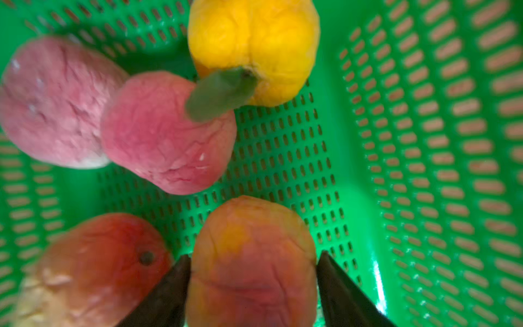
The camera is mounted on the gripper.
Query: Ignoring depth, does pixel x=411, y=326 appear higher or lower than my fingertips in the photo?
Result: Lower.
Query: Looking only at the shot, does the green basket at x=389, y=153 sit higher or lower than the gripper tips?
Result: Higher.
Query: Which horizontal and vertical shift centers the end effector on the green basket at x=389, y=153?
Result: Right: 8.2 centimetres, then up: 4.0 centimetres.
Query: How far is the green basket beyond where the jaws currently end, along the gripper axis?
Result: Approximately 4.1 centimetres.
